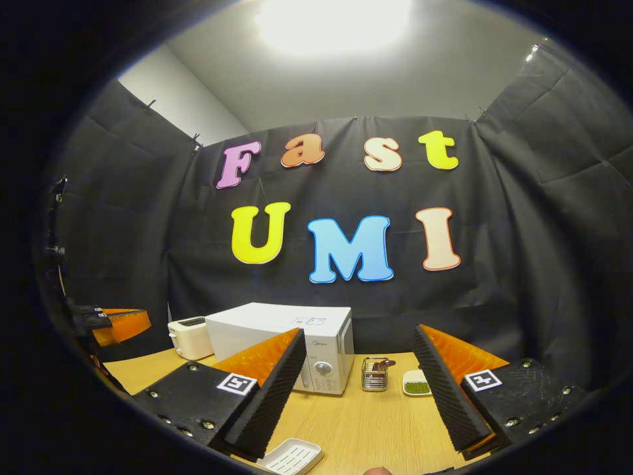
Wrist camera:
From the lens, the surface at 220,228 is about 1036 mm away.
The distance from the camera to the microwave near 328,353 is 440 mm.
Comparing the surface at 244,384 and the surface at 343,111, the smaller distance from the camera belongs to the surface at 244,384.
The camera sees the surface at 228,152 at a depth of 1155 mm.
